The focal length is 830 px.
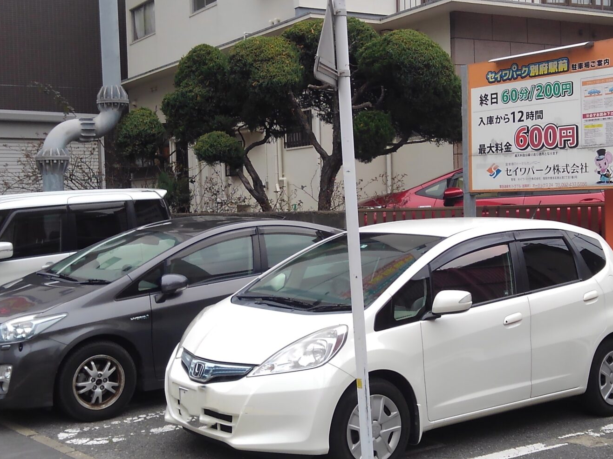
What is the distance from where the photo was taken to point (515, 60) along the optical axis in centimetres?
831

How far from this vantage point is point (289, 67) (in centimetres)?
1100

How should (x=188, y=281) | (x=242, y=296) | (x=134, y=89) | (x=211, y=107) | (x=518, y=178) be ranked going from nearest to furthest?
(x=242, y=296), (x=188, y=281), (x=518, y=178), (x=211, y=107), (x=134, y=89)

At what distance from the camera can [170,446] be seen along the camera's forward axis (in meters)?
5.85

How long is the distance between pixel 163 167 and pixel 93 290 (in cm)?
782

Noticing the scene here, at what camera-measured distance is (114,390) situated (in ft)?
21.8

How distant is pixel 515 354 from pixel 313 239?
2633 mm

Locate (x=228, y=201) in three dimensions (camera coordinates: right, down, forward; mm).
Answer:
(-1270, -461, 13641)

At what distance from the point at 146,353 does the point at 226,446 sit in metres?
1.38

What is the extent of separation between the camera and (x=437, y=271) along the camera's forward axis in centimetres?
555

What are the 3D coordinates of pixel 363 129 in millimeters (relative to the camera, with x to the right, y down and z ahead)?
(732, -1290, 10691)

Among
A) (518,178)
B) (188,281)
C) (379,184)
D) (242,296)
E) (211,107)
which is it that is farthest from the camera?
(379,184)

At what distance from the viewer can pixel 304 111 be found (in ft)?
40.8

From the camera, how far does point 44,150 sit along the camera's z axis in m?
11.6

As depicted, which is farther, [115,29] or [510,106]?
[115,29]

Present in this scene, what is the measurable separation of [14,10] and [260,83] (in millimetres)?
15250

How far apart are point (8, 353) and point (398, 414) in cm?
298

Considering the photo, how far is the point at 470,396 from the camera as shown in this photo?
550 centimetres

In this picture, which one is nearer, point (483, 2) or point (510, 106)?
point (510, 106)

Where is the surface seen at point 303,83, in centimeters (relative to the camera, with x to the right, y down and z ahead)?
(-5, -200, 1131)

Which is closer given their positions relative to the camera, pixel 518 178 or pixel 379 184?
pixel 518 178

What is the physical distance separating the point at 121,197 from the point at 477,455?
5.11 meters

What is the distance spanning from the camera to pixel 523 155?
8304 millimetres
